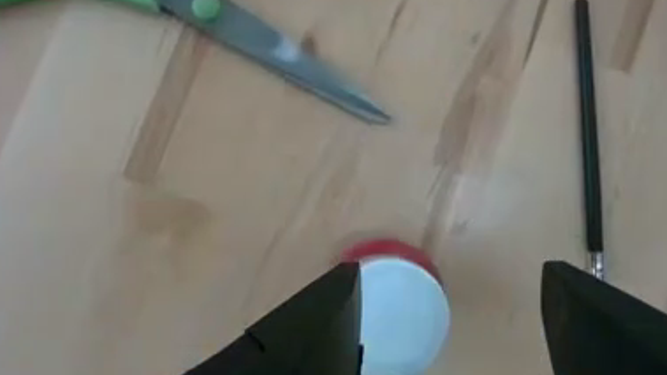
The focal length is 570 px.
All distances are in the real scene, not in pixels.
Quick check: how far is pixel (146, 125) from pixel (57, 266)? A rough figure will do. Answer in a sentence.
The distance separating pixel (146, 125) and pixel (57, 266) is roughly 0.06 metres.
Tell me the distance between the camera and pixel (498, 78). A rough figure will do. Answer in a sentence.
Pixel (498, 78) is at a depth of 0.23 metres.
What's the z-distance of pixel (400, 250) from the camera? A rough figure will do. Answer in a sentence.
In this image, the depth of pixel (400, 250) is roughly 0.22 metres.
